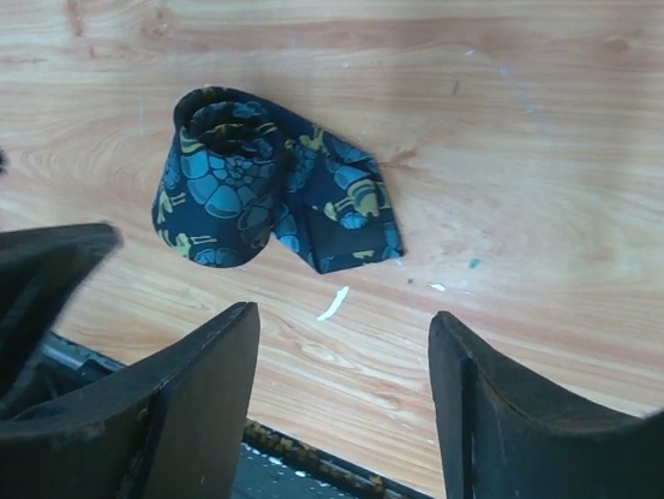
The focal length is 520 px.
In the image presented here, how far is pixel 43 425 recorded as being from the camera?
0.063m

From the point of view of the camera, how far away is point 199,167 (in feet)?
0.820

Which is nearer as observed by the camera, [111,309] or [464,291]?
[464,291]

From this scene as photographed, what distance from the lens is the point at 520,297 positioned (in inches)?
10.02

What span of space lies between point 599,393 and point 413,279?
0.359 feet

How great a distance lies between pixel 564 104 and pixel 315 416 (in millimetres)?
248

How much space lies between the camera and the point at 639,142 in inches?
8.31

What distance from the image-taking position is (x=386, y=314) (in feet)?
0.987

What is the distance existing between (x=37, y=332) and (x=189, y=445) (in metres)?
0.145

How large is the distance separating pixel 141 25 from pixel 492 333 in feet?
0.991

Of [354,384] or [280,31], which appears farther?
[354,384]

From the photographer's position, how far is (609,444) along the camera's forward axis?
4.0 centimetres

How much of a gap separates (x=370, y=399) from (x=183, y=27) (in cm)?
26.5

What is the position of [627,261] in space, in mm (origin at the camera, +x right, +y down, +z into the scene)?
(133, 5, 224)

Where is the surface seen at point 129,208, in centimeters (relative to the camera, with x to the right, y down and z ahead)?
(-15.6, -3.1, 40.7)

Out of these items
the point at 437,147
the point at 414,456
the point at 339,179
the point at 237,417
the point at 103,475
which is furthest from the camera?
the point at 414,456

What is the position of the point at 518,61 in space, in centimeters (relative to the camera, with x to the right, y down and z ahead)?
(8.5, -8.5, 23.0)

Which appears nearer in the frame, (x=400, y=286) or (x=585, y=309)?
(x=585, y=309)

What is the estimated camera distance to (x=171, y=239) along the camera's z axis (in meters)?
0.279

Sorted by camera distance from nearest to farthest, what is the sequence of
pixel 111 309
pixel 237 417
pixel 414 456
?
pixel 237 417, pixel 414 456, pixel 111 309

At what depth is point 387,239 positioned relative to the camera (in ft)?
0.930

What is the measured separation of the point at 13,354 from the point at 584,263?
242mm

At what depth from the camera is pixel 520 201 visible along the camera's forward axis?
0.801 ft
